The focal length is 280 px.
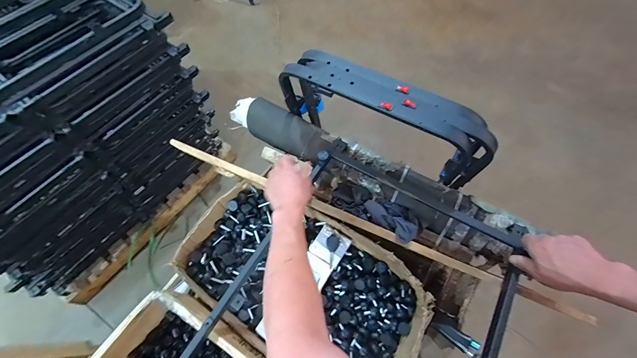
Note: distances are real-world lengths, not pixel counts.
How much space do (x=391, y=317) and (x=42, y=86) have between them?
1209mm

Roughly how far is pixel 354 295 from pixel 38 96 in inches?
42.82

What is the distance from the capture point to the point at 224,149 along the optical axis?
5.343 feet

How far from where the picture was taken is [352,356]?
2.133 ft

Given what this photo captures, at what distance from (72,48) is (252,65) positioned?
1272mm

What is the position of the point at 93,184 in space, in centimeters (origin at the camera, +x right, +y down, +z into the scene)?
(-88.5, 2.1, 109.4)

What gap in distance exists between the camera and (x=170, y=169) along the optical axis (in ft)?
4.93

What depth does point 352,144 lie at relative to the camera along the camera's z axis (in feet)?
2.49

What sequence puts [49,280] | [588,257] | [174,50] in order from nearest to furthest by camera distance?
[588,257] → [174,50] → [49,280]

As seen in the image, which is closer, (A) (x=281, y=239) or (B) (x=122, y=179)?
(A) (x=281, y=239)

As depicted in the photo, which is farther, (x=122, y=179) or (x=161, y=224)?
(x=161, y=224)

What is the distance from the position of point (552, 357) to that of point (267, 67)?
2111mm

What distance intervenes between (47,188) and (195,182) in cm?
65.9

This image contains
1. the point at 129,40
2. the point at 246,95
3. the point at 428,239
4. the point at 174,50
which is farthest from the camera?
the point at 246,95

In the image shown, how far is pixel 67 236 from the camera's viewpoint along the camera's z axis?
3.989ft

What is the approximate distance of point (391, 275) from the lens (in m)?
0.72

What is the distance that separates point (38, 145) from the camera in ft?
2.82

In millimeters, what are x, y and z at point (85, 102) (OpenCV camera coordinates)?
(-793, -262, 945)

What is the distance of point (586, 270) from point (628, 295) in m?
0.05

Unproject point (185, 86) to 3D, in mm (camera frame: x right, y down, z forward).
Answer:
(-592, -412, 1237)

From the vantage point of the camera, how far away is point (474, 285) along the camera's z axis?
2.517 feet

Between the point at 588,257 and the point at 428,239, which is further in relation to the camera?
the point at 428,239

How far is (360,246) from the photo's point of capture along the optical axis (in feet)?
2.42
